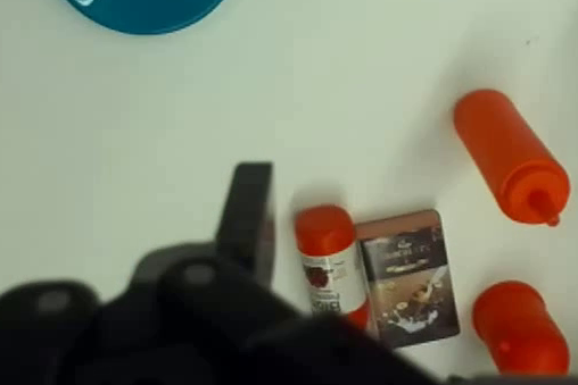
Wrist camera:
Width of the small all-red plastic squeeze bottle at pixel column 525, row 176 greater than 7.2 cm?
No
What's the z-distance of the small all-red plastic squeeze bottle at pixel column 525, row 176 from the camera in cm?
38.0 cm
